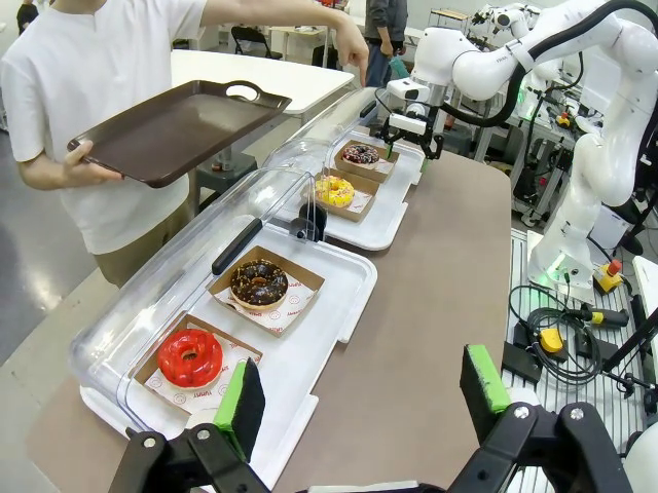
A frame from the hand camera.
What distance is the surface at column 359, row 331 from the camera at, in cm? 57.5
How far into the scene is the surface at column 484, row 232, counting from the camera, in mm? 798
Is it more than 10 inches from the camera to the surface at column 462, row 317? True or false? True
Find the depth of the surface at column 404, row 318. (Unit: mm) 603
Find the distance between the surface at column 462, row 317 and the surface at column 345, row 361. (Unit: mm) 227
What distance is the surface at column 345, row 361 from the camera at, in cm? 53.4
